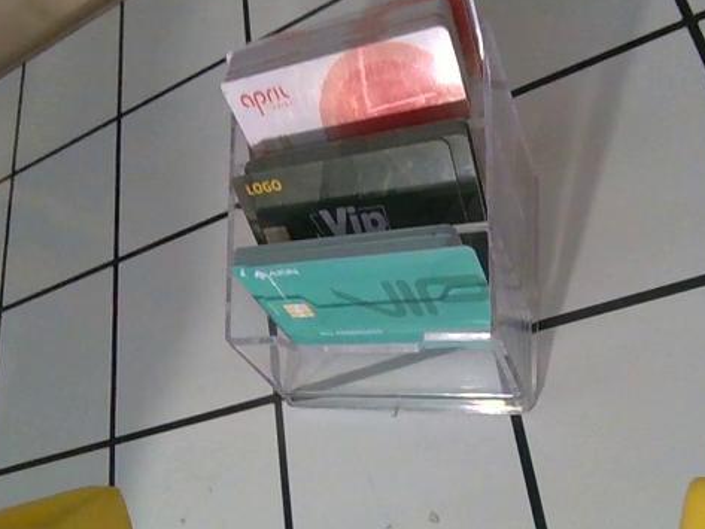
**Question:** Tell me which of the spot at pixel x=582, y=137 and the spot at pixel x=348, y=23 sits nearer to the lens. Tell me briefly.
**Answer:** The spot at pixel x=348, y=23.

**Question:** Based on this photo, what's the distance between the spot at pixel x=23, y=289 and the spot at pixel x=348, y=23, in millimetres? Roughly is fine. Tell me briefly.
**Answer:** 282 millimeters or so.

**Question:** Quick one: depth of the spot at pixel x=228, y=282, in millimetres? Roughly is fine. Tell me briefly.
**Answer:** The camera is 241 millimeters from the spot at pixel x=228, y=282.

**Question:** Range to the spot at pixel x=23, y=289, in millimetres? Roughly is fine. Tell me briefly.
**Answer:** The camera is 370 millimeters from the spot at pixel x=23, y=289.

**Question:** The spot at pixel x=577, y=248: more than 400 millimeters from the lens or not? Return a boolean.
**Answer:** False

